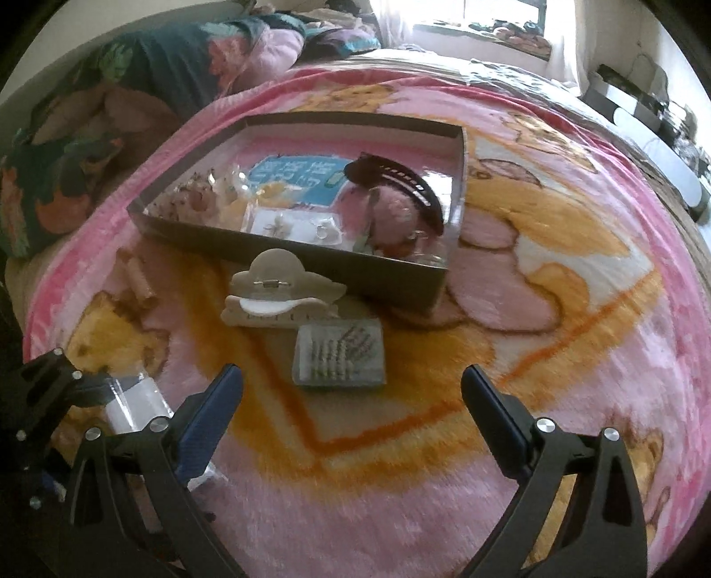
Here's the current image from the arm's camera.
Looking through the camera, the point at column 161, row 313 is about 6.5in away.
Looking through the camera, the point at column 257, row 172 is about 10.3in away.
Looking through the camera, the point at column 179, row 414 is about 2.8in away.
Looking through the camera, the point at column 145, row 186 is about 12.2in away.
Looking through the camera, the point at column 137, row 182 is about 12.6in away.
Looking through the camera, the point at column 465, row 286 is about 6.7in away.
